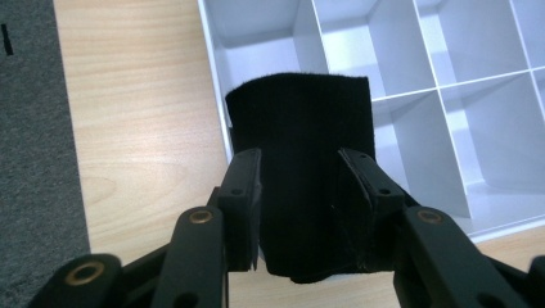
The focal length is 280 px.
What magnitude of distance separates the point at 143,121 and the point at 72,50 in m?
0.072

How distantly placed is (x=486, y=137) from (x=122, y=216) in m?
0.265

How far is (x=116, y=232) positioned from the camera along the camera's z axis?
7.43 inches

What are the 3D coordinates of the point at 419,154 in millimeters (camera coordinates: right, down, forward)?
(97, 0, 184)

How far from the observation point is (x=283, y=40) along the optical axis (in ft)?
0.691

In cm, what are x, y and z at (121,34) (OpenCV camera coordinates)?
(-11.0, -8.7, 20.1)

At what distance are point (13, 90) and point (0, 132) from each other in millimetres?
138

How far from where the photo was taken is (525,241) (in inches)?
8.48

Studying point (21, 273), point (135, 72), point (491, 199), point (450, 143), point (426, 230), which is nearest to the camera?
point (426, 230)

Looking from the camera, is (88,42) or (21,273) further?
(21,273)

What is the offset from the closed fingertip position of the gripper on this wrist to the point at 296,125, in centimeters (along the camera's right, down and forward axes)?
(0.0, -1.9, 0.2)

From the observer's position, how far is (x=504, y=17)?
179 millimetres

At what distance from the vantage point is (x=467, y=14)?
20.4 centimetres

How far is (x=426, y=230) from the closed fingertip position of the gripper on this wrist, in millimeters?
57

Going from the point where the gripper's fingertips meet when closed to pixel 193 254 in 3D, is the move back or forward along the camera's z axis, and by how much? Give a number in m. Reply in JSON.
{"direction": "back", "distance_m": 0.057}

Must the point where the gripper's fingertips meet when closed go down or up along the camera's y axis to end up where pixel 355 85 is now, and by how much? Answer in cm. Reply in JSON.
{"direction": "up", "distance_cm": 3.5}

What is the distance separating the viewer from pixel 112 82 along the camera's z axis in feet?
0.646

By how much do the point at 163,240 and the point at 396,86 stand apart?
0.639 ft

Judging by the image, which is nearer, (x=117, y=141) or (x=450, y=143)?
(x=450, y=143)

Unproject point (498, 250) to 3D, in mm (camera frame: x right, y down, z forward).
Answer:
(173, 74, 213)

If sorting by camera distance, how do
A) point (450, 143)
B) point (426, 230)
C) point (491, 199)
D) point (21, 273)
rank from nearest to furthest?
point (426, 230) → point (450, 143) → point (491, 199) → point (21, 273)

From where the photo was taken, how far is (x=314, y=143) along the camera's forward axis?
103 mm

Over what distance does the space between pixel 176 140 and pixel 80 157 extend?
66 mm

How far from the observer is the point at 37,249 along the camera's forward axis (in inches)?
33.00

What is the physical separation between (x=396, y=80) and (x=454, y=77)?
0.066m

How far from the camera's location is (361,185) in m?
0.080
